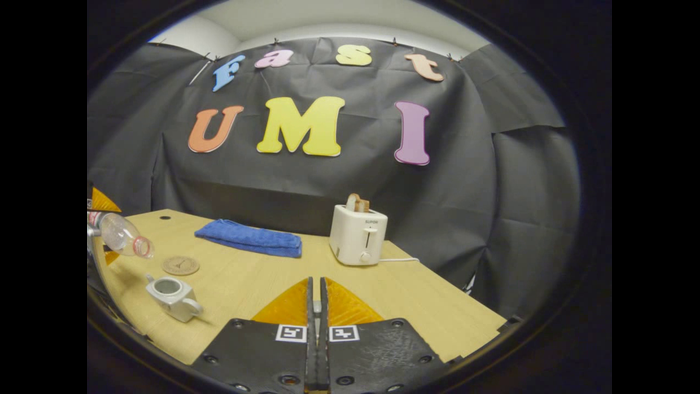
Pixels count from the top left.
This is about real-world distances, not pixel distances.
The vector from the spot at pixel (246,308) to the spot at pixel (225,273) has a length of 133 mm.
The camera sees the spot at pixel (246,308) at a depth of 192 mm.
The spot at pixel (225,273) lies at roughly 273 mm from the camera.
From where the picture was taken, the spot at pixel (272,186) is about 627 mm away.
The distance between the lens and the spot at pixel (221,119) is 599 mm.
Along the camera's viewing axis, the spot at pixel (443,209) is 641 mm out.
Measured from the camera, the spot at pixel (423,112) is 609 mm away.
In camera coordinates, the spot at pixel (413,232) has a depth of 664 mm.
